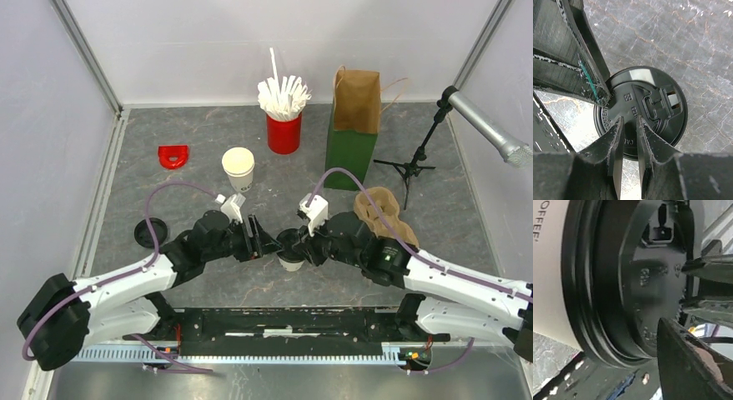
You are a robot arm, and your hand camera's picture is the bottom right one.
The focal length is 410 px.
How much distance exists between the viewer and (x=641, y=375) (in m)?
0.43

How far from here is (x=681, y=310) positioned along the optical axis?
176 millimetres

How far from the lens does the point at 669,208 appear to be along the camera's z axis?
0.537ft

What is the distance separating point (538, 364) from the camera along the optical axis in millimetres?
294

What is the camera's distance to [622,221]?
0.14 meters

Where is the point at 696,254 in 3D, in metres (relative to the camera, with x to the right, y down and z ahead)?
(0.027, -0.020, 0.185)

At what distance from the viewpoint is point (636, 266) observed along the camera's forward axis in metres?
0.14

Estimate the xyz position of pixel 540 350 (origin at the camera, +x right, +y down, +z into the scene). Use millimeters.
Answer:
(-67, 37, 294)

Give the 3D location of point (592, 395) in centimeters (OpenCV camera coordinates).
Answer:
(-3.6, 8.3, 36.0)

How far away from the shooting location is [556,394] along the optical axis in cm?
31.7

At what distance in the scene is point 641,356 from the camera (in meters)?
0.16

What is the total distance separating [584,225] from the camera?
13.8 cm
